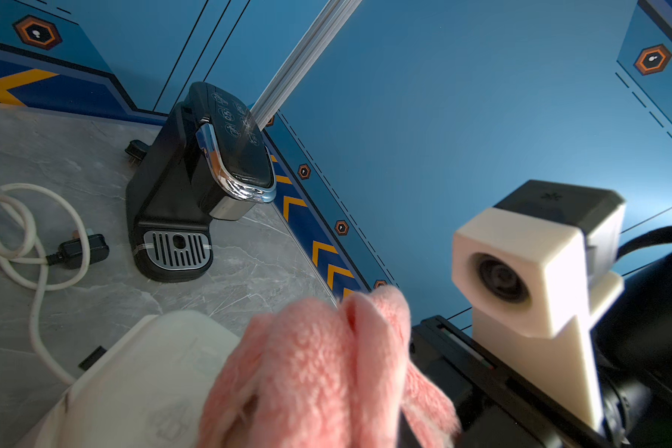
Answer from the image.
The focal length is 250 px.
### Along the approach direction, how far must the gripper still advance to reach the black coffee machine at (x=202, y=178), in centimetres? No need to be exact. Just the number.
26

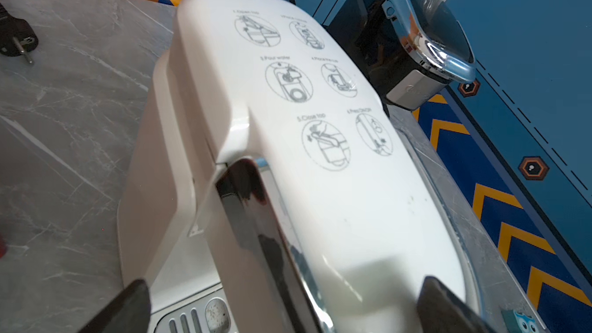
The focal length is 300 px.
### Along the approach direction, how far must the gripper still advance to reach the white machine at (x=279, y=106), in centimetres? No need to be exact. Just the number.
5

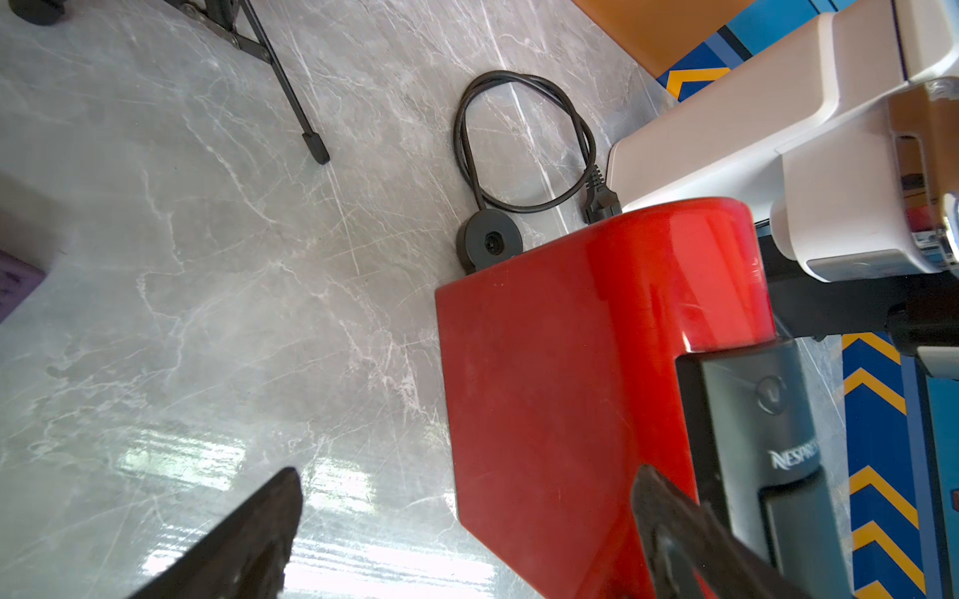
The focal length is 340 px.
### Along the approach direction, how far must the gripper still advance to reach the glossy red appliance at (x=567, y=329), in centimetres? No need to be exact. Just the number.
7

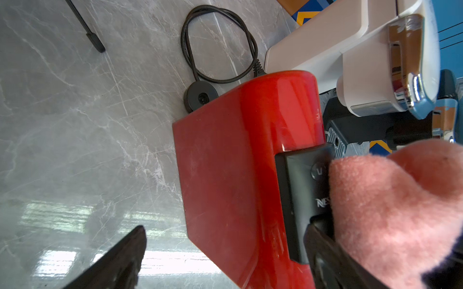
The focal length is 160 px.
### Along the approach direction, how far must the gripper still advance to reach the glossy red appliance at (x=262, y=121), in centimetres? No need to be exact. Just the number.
5

